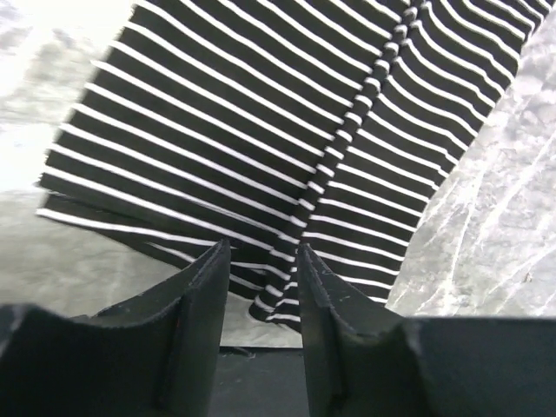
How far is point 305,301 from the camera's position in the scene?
10.5 cm

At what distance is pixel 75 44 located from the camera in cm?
14.0

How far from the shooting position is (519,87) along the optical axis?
224mm

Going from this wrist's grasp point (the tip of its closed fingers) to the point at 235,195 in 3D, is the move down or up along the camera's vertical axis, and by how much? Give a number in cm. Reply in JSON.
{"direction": "up", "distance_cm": 2.6}

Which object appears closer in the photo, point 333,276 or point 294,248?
point 333,276

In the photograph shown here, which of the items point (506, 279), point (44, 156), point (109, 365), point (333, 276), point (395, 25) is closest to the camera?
point (109, 365)

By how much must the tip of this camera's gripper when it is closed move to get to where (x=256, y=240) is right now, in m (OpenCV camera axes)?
(-0.005, -0.001, 0.041)

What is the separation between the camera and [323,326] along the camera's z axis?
6.7 cm

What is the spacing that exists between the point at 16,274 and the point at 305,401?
0.196 meters

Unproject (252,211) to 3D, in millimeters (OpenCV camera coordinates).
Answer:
(-13, 0, 185)

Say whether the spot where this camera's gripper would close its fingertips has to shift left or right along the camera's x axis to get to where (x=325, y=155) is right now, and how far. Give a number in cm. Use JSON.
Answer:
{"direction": "right", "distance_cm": 3.3}

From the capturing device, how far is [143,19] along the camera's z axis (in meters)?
0.145

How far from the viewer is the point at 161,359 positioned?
6.2cm

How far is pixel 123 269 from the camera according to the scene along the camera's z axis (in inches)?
6.83

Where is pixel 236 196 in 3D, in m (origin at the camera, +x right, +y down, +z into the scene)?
(-0.021, -0.007, 0.180)

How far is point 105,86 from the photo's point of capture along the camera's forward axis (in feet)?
0.485

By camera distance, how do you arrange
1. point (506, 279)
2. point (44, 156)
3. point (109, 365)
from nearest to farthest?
point (109, 365), point (44, 156), point (506, 279)

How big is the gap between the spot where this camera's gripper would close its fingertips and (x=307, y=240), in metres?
0.050

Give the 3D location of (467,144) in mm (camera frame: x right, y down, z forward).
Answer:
(121, -42, 214)

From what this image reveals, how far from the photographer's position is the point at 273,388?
0.744 ft

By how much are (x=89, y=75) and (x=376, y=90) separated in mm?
140

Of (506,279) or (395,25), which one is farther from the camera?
(506,279)

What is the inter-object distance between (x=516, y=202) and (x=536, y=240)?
48mm

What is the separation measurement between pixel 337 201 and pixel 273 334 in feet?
0.307

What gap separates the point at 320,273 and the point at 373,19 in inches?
5.60

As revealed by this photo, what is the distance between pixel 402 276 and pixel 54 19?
24.0cm

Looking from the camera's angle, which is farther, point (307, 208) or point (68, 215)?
point (307, 208)
